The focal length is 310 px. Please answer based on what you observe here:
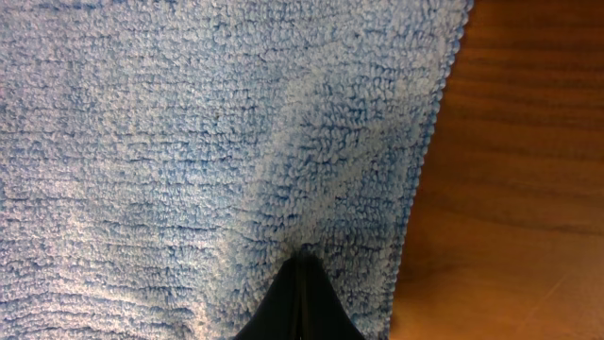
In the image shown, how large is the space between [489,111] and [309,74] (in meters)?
0.050

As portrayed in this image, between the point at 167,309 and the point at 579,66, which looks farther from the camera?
the point at 167,309

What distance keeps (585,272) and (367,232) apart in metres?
0.062

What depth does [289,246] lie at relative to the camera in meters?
0.095

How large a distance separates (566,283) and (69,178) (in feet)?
0.509

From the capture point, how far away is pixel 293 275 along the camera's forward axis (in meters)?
0.083

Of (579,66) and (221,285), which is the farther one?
(221,285)

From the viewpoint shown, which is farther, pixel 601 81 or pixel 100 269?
pixel 100 269

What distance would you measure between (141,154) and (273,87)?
0.047m

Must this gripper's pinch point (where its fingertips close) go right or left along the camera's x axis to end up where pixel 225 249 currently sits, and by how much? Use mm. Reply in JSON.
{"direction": "left", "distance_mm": 23}

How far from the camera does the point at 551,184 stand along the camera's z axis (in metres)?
0.084

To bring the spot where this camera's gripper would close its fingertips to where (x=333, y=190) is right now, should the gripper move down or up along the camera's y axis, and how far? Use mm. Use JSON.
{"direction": "up", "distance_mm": 28}

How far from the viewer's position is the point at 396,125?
84 mm

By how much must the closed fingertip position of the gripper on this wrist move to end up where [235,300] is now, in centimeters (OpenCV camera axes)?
(-2.1, 0.8, 0.5)

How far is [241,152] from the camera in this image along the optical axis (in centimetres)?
9.1

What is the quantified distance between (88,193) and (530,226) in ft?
0.444

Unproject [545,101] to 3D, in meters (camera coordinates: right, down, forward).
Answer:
(0.065, -0.018, 0.080)

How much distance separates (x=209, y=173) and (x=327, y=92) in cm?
4.3

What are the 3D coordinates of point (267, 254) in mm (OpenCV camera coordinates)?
(-10, 27, 96)

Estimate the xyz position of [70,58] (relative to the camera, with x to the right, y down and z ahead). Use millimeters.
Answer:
(-68, -33, 91)

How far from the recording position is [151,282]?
0.101 metres

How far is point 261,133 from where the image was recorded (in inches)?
3.52

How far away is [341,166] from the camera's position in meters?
0.088

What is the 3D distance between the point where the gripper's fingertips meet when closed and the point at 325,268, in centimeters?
0.9

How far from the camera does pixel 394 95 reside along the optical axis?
82mm
